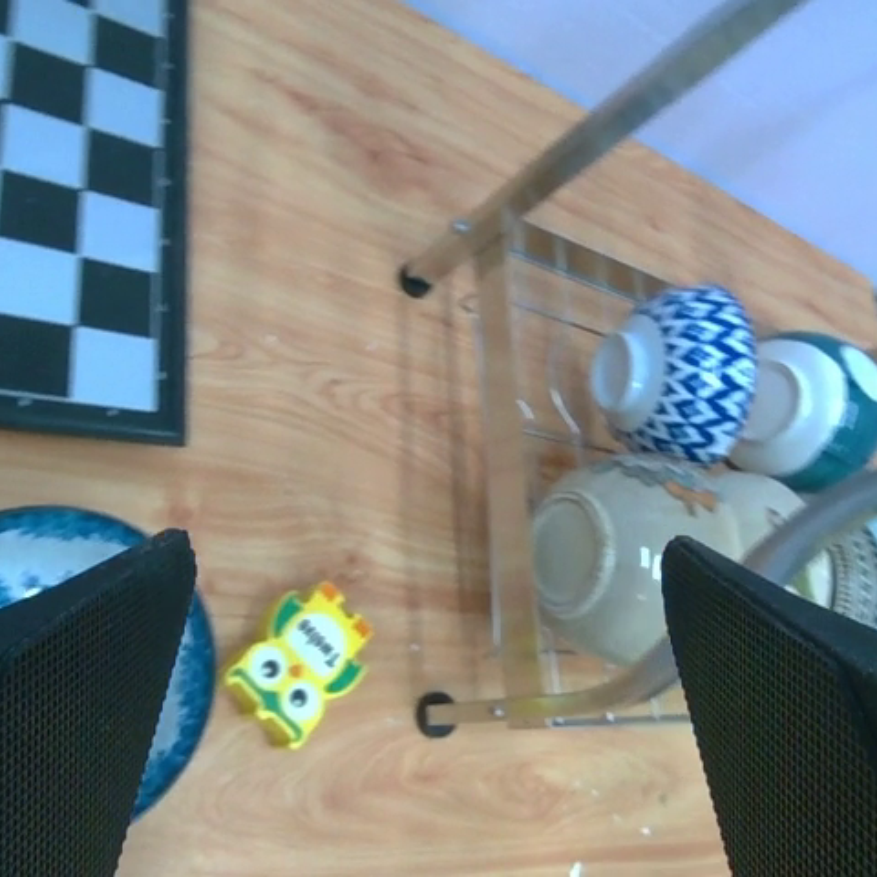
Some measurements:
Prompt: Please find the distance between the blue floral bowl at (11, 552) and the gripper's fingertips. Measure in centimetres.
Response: Roughly 21.2 centimetres.

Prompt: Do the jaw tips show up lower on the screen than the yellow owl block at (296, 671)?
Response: No.

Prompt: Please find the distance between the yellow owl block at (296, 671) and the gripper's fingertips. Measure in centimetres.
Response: Roughly 23.5 centimetres.

